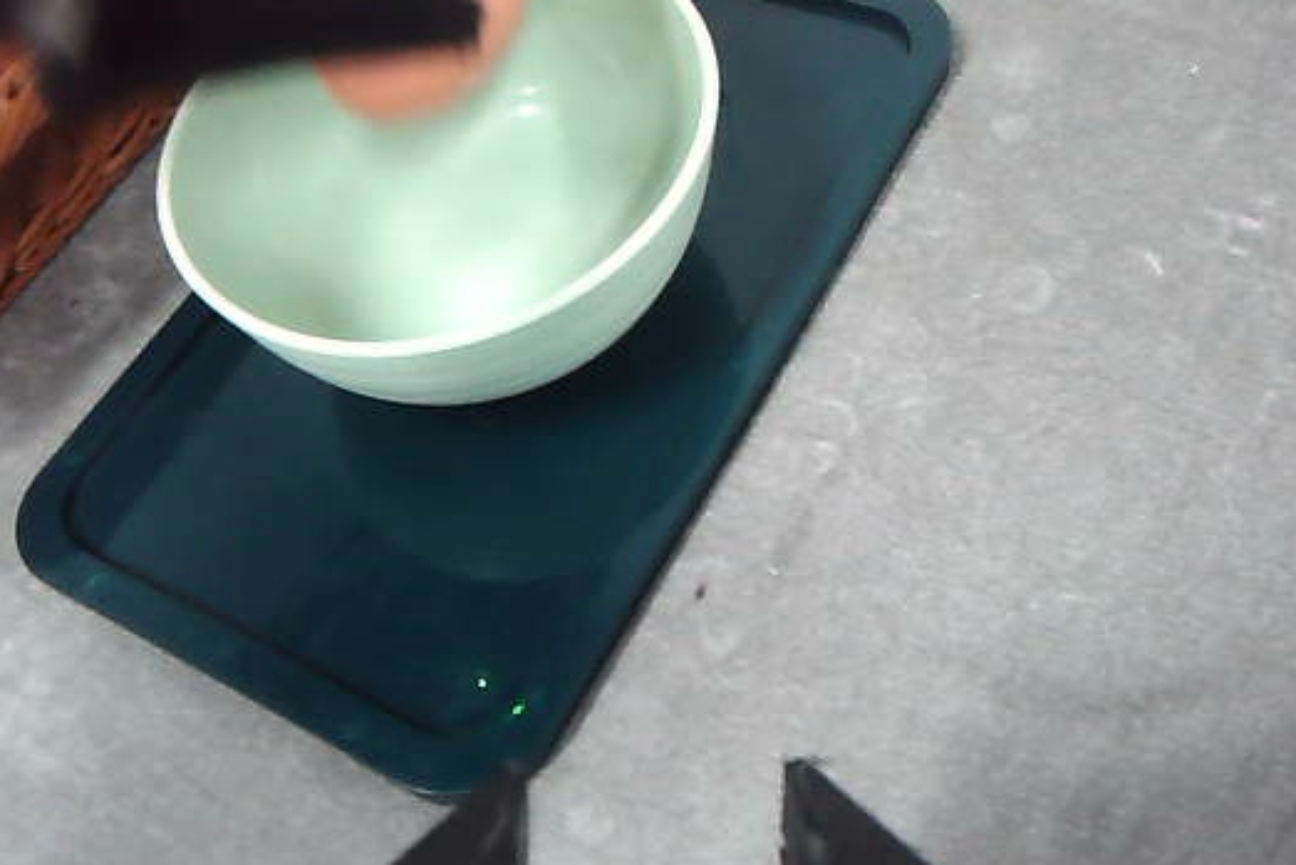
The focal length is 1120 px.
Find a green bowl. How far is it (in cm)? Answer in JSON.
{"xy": [469, 239], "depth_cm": 31.1}
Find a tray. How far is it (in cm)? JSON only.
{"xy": [581, 536], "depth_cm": 27.2}
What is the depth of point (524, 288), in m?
0.304
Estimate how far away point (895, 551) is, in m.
0.263
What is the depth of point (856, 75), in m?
0.325
